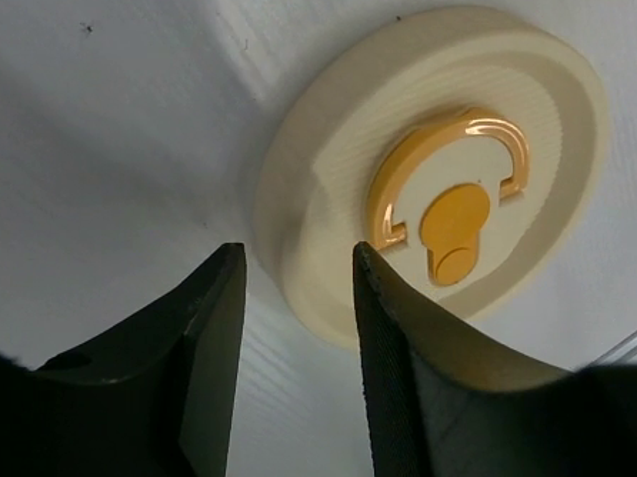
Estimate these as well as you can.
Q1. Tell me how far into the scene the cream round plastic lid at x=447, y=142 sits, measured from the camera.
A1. Approximately 6.1 in.

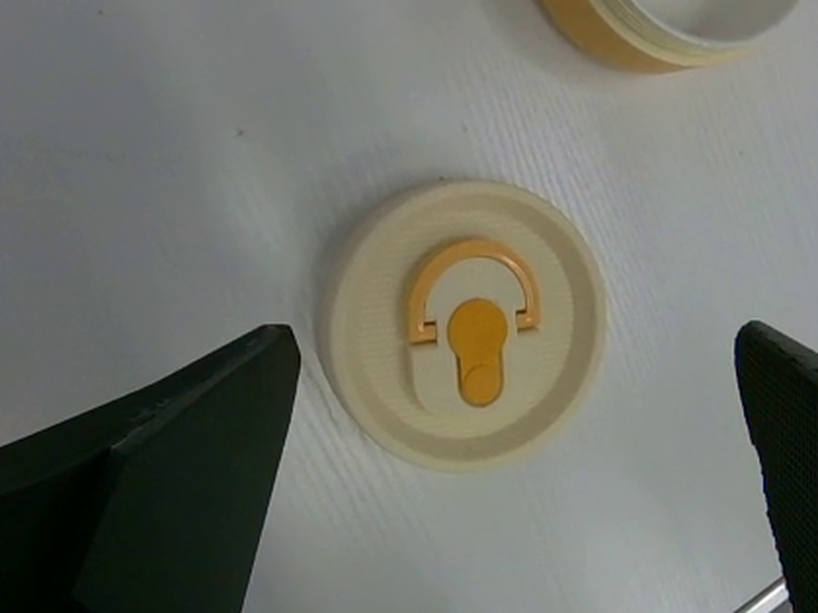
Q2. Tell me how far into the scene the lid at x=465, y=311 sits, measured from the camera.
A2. Approximately 11.6 in.

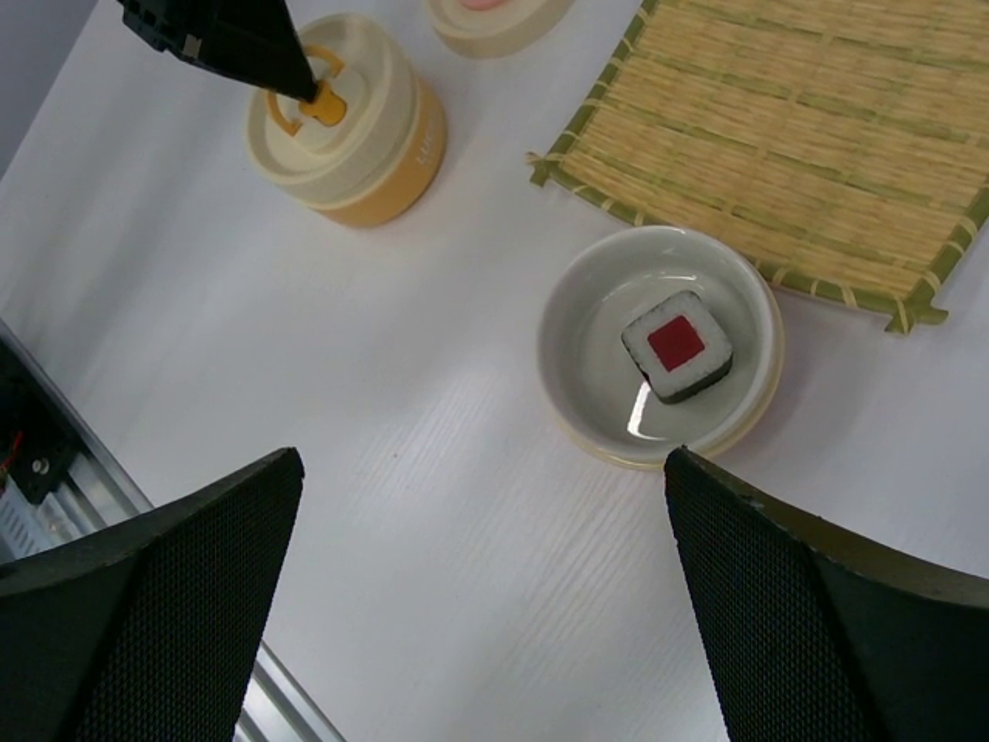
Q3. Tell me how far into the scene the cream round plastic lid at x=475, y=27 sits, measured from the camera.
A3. Approximately 15.7 in.

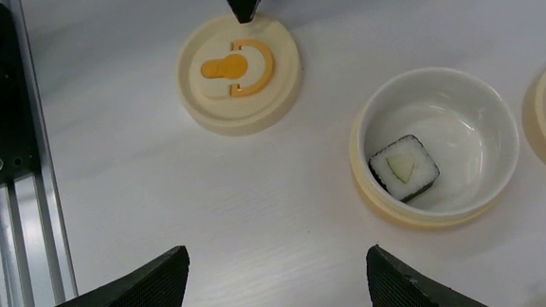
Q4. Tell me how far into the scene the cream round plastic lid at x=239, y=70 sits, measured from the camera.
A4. Approximately 12.9 in.

